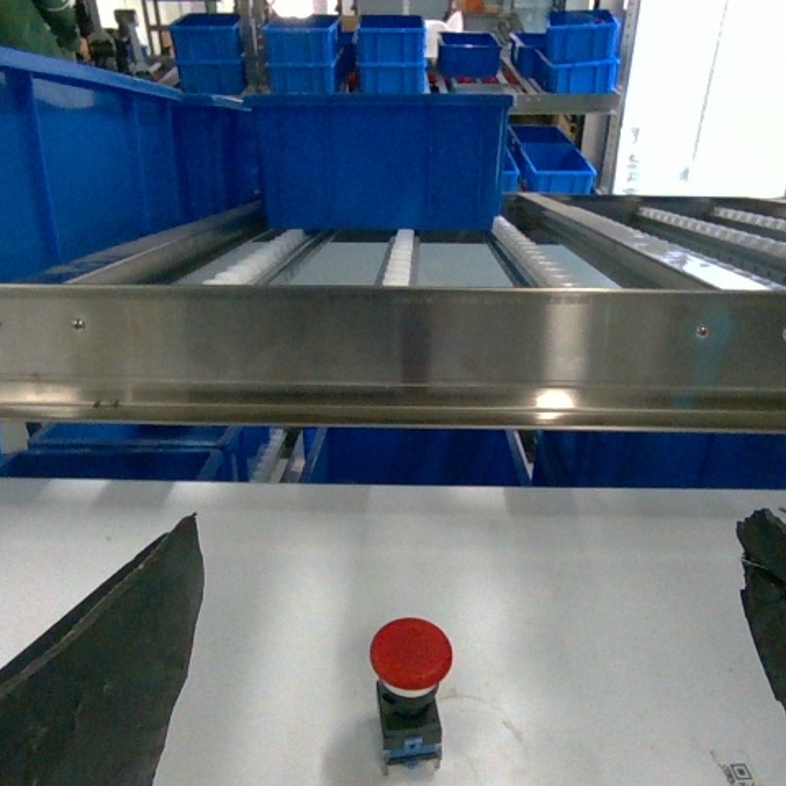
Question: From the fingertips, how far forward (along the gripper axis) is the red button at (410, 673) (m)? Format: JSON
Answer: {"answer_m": 0.118}

